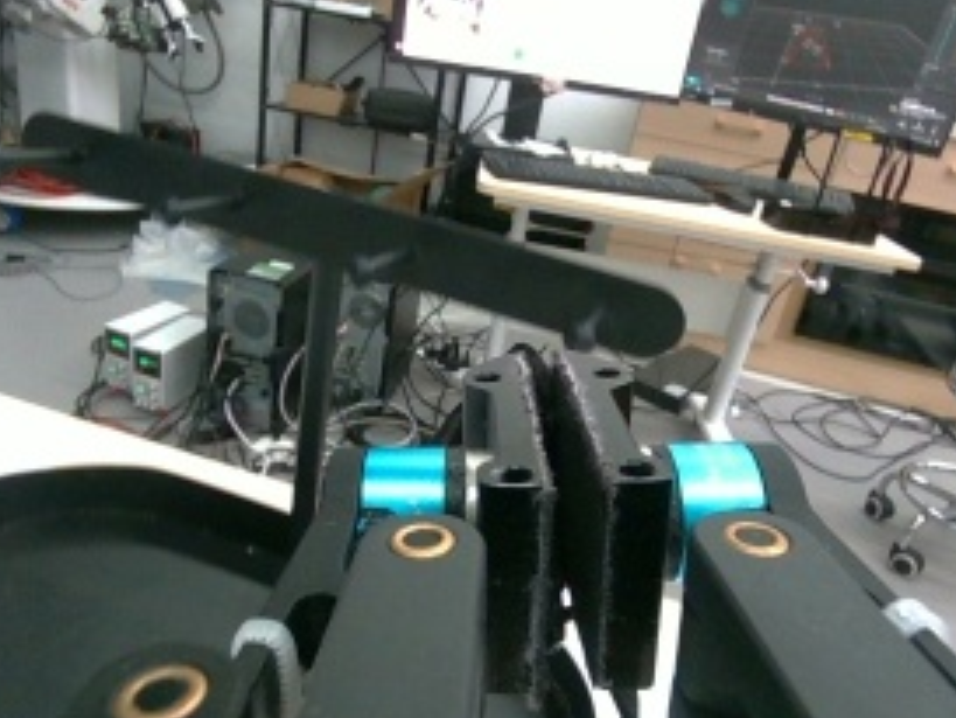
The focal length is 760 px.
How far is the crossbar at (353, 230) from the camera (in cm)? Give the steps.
Physical size ≈ 2.4 cm
Edge pixels: (343, 269), (362, 202)
Size in the image = √((362 − 343)² + (269 − 202)²) = 70 px
Depth = focal length × physical size / size in the image = 760 × 2.4 / 70 = 26.1 cm
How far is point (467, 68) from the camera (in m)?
1.56
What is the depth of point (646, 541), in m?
0.08
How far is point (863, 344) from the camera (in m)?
2.43
